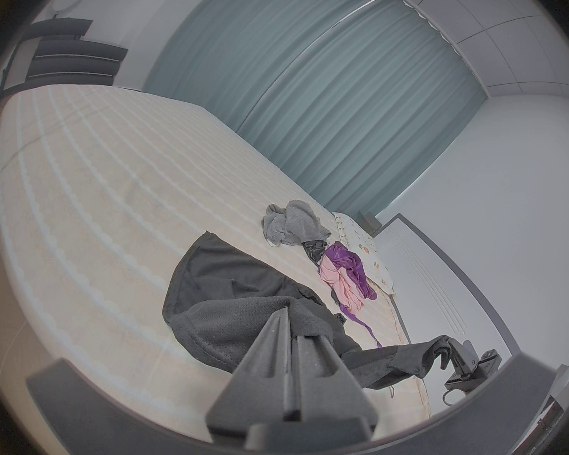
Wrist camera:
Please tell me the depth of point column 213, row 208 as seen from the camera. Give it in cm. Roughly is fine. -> Around 43 centimeters.
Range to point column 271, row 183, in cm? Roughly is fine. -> Looks like 90 centimeters.
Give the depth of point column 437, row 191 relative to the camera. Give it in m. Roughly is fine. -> About 1.06 meters.
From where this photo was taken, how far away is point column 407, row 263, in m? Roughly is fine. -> Its depth is about 0.93 meters.
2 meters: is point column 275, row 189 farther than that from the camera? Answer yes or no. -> no
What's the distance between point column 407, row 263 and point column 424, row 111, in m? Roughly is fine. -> ~1.52 meters
